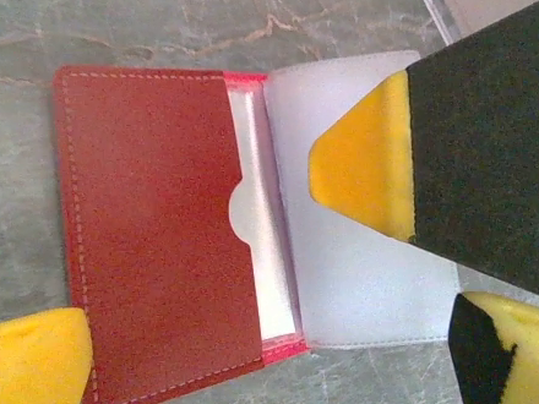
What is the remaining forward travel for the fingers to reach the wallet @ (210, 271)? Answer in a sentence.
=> Depth-wise, along the approach, the wallet @ (210, 271) lies in front of the fingers by 54mm.
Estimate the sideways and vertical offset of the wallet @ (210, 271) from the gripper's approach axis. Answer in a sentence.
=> In the tool frame, pointing the fingers straight at the wallet @ (210, 271) calls for a shift of 19mm left and 35mm down.
